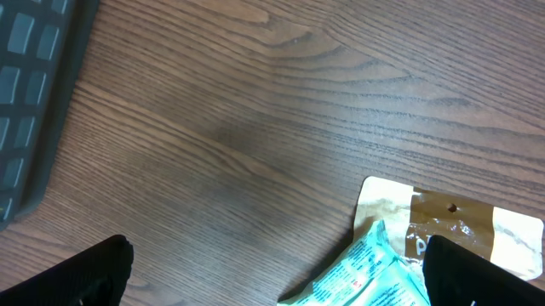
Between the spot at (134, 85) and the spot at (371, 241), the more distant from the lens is the spot at (134, 85).
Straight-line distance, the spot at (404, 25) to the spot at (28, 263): 0.438 m.
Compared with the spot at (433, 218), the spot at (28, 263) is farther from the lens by 0.047 m.
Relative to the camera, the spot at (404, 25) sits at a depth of 0.235 m.
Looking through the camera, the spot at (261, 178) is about 0.258 m away.
